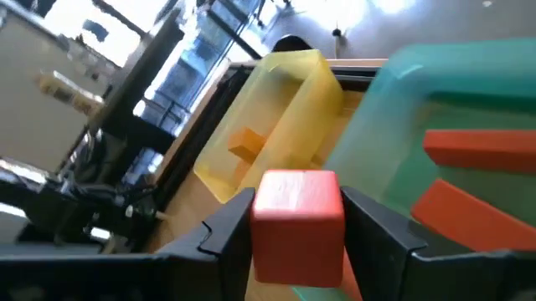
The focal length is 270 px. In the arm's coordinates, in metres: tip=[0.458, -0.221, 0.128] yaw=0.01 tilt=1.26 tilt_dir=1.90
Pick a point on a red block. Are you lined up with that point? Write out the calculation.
Red block: at (298, 221)
Where the gripper would land if it went straight down: (299, 197)
Error right in the image: about 0.009 m
Error up in the image: about -0.020 m
Image right, in the arm's axes = (cos(yaw), sin(yaw)) = (cos(0.01), sin(0.01)) = (1.000, 0.010)
Image up, in the arm's axes = (-sin(yaw), cos(yaw)) = (-0.010, 1.000)
Move = error right * image right + error up * image up = 0.009 * (1.000, 0.010) + (-0.020) * (-0.010, 1.000) = (0.009, -0.020) m
Target = tip + move = (0.458, -0.221) + (0.009, -0.020) = (0.467, -0.241) m
Distance to move = sqrt(0.009^2 + (-0.020)^2) = 0.022 m
Lined up (within 0.02 m)? 0.022 >= 0.02, so no
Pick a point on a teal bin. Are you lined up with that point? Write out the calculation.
Teal bin: at (453, 92)
Where the gripper would land if it went straight down: (299, 197)
Error right in the image: about 0.074 m
Error up in the image: about 0.123 m
Image right, in the arm's axes = (cos(yaw), sin(yaw)) = (cos(0.01), sin(0.01)) = (1.000, 0.010)
Image up, in the arm's axes = (-sin(yaw), cos(yaw)) = (-0.010, 1.000)
Move = error right * image right + error up * image up = 0.074 * (1.000, 0.010) + 0.123 * (-0.010, 1.000) = (0.073, 0.124) m
Target = tip + move = (0.458, -0.221) + (0.073, 0.124) = (0.531, -0.097) m
Distance to move = sqrt(0.073^2 + 0.124^2) = 0.144 m
Lined up (within 0.02 m)? 0.144 >= 0.02, so no
